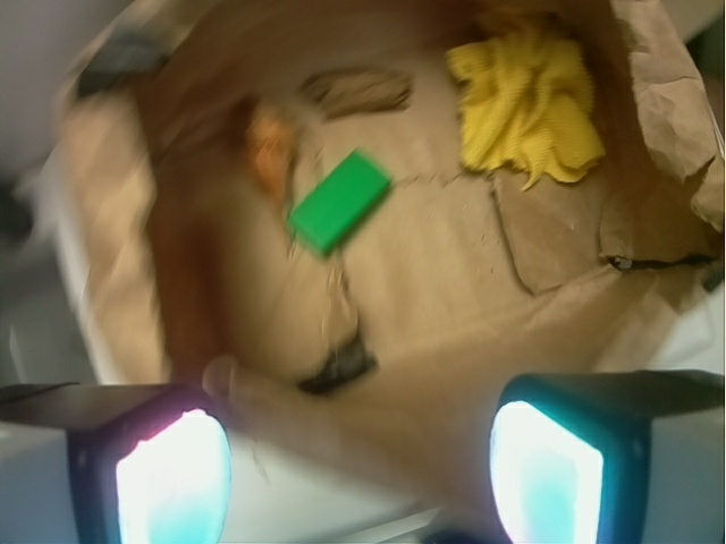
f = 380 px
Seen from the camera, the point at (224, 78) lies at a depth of 0.203 m.
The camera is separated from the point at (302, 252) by 0.223 m.
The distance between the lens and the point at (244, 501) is 0.223 m.
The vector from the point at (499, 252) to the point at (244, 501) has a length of 0.218 m.
